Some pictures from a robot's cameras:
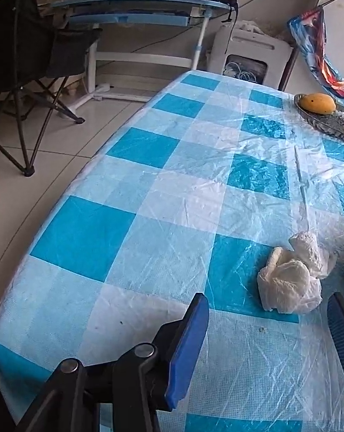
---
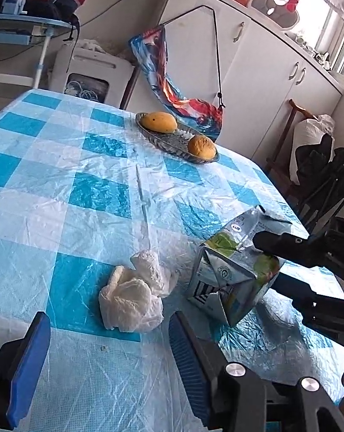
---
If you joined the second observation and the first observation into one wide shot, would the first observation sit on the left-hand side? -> Yes
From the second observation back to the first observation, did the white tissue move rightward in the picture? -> Yes
